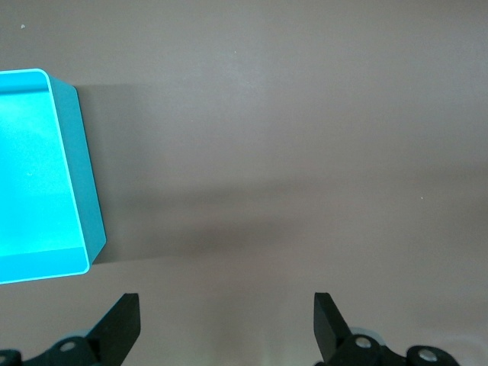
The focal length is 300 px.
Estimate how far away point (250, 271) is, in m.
0.62
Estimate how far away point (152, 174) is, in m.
0.56
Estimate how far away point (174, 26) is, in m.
0.51
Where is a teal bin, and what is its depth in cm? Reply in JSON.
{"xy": [51, 224], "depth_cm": 56.5}
